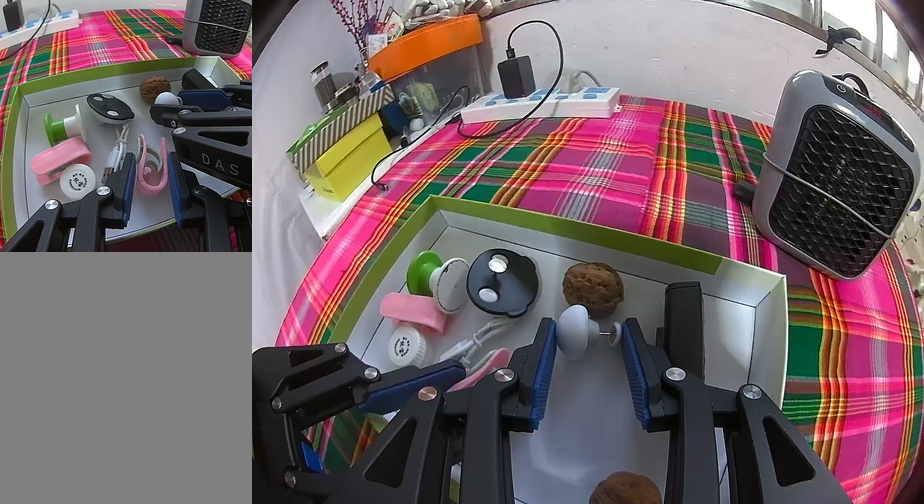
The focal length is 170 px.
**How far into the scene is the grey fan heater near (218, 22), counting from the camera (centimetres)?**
~19.2 centimetres

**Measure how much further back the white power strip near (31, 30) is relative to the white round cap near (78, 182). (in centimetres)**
~16.7 centimetres

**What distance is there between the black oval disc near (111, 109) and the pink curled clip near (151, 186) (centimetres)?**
~7.3 centimetres

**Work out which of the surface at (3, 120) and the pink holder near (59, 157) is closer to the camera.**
the pink holder near (59, 157)

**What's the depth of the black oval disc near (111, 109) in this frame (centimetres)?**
~14.8 centimetres

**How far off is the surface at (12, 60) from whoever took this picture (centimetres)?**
~24.4 centimetres

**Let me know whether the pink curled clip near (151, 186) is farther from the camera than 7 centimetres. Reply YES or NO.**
YES

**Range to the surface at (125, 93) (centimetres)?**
~18.6 centimetres

